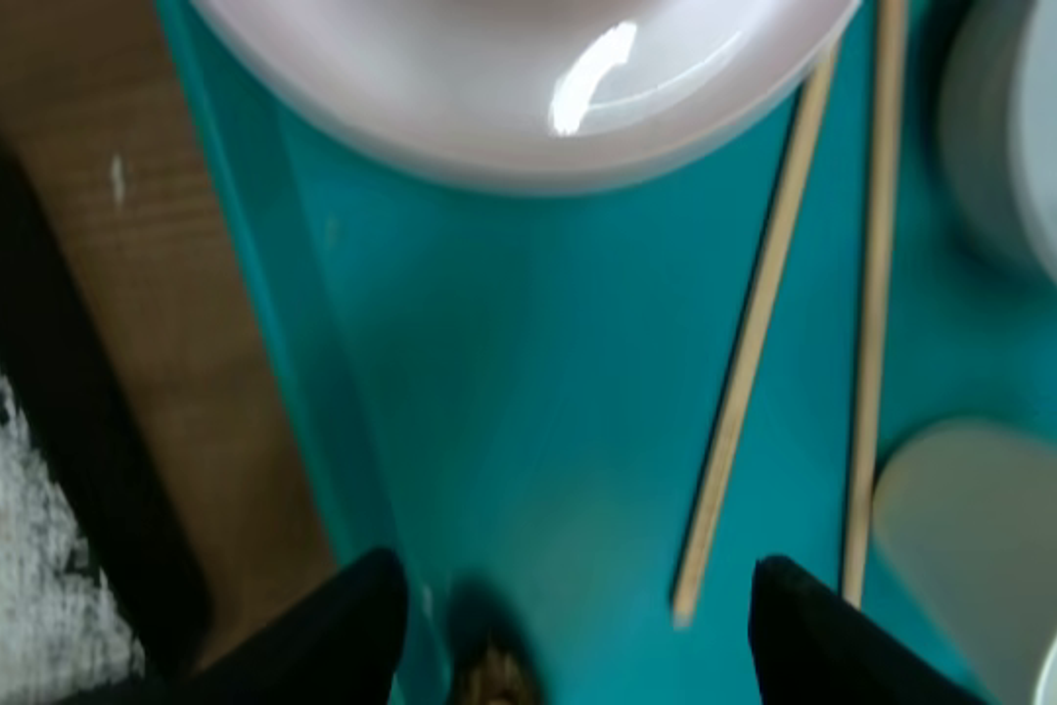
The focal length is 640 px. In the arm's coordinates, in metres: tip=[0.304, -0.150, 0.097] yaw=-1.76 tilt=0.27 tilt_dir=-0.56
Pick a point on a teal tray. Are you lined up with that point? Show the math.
Teal tray: at (498, 331)
Where the gripper would land: (544, 396)
Gap right in the picture ≈ -0.013 m
Gap up in the picture ≈ 0.020 m
Picture right, in the arm's axes = (cos(yaw), sin(yaw)) = (cos(-1.76), sin(-1.76)) = (-0.188, -0.982)
Picture up, in the arm's axes = (-sin(yaw), cos(yaw)) = (0.982, -0.188)
Move = gap right × picture right + gap up × picture up = -0.013 × (-0.188, -0.982) + 0.020 × (0.982, -0.188) = (0.022, 0.009) m
Goal = tip + move = (0.304, -0.150) + (0.022, 0.009) = (0.326, -0.141) m
Distance to move = √(0.022² + 0.009²) = 0.024 m
Lined up (within 0.02 m)? 0.024 ≥ 0.02, so no
